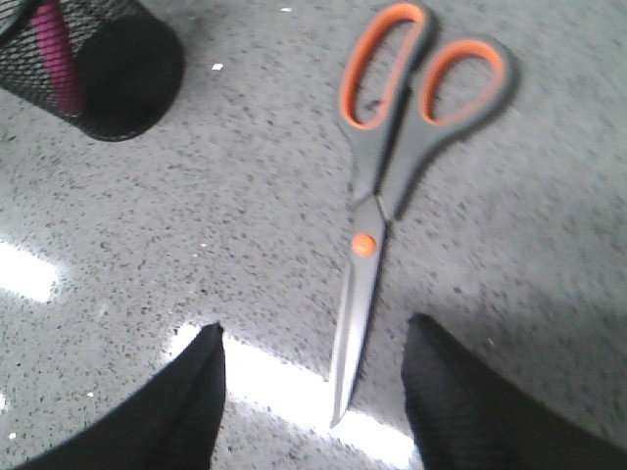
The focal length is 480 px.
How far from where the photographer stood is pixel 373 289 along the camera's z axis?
217 millimetres

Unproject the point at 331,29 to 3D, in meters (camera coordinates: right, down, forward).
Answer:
(0.008, -0.105, 0.259)

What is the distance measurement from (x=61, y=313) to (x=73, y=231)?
0.152 ft

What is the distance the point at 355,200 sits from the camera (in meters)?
0.225

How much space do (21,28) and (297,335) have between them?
6.80 inches

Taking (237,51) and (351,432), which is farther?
(237,51)

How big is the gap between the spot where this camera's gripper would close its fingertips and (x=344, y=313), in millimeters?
102

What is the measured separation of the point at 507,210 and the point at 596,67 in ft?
0.246

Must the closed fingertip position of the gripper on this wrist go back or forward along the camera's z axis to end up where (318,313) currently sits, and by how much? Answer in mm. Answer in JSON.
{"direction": "forward", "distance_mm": 108}

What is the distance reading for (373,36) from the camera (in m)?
0.242

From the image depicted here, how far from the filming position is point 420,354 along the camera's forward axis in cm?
10.1

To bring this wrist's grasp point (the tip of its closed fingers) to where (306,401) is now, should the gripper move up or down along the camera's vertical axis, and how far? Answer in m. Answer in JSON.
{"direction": "down", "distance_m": 0.048}

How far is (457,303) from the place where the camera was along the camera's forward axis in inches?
8.22

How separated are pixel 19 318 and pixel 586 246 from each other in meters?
0.293

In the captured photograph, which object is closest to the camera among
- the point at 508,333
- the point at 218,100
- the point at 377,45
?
the point at 508,333

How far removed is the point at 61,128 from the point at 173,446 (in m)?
0.278

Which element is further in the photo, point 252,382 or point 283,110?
point 283,110

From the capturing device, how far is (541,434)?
0.067m

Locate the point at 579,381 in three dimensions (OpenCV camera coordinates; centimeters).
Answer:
(10.3, 6.1, 18.9)

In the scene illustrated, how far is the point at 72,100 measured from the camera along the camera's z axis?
0.785 ft

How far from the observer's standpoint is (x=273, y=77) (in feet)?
0.860

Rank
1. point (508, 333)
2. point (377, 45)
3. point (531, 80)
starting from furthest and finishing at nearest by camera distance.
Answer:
1. point (377, 45)
2. point (531, 80)
3. point (508, 333)

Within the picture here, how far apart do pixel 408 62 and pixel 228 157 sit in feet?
0.341

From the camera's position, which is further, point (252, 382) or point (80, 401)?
point (80, 401)

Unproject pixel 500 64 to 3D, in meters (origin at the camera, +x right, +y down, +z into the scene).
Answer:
(0.082, -0.072, 0.216)

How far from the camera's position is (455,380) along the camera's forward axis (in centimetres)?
8.4

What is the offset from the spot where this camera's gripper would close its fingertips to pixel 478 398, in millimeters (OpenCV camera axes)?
(25, -4, -40)
